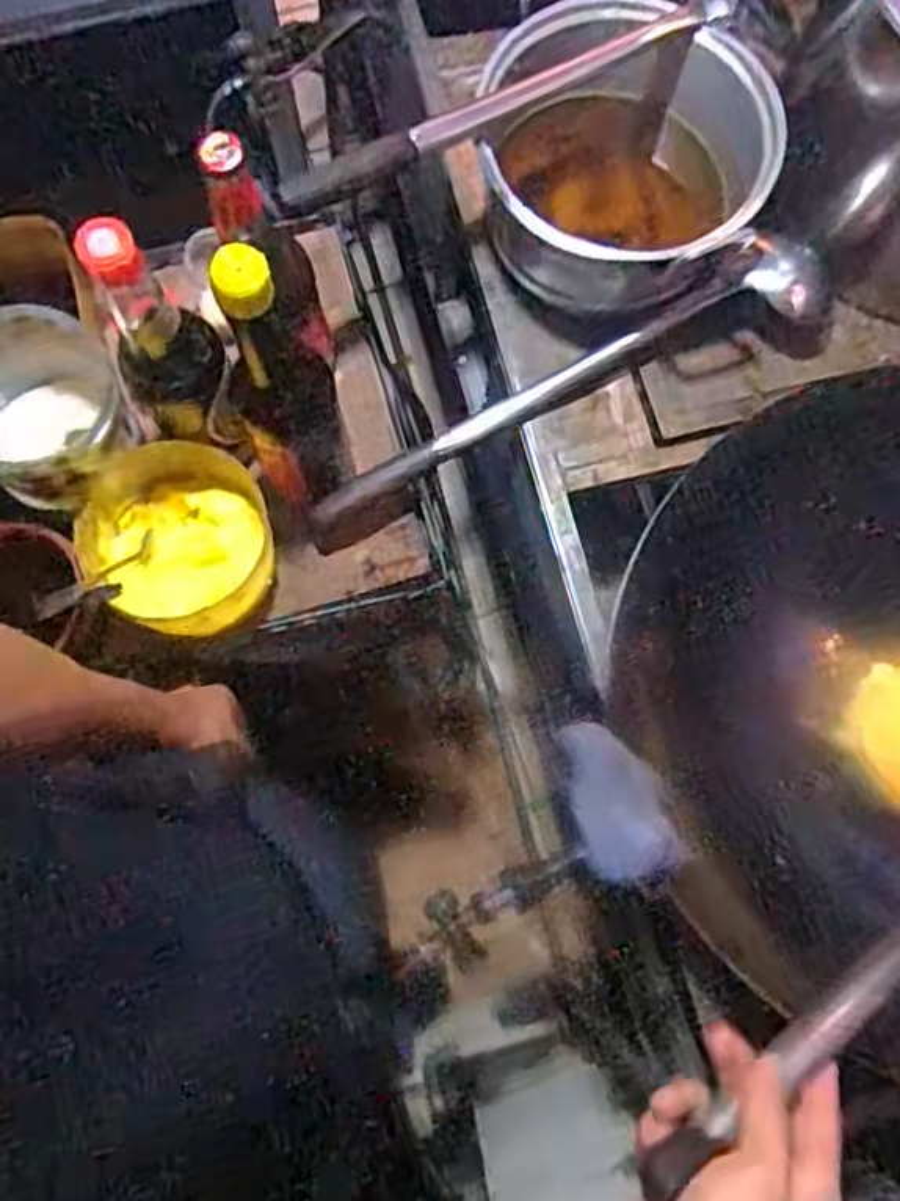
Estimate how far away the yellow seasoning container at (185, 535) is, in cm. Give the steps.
Opposite edges: (72, 539), (274, 539)
True span ≈ 15.4 cm
Span in pixels = 274 − 72 = 202 px
Focal length ≈ 940 px
Depth = focal length × true span / span in pixels = 940 × 15.4 / 202 = 71.7 cm
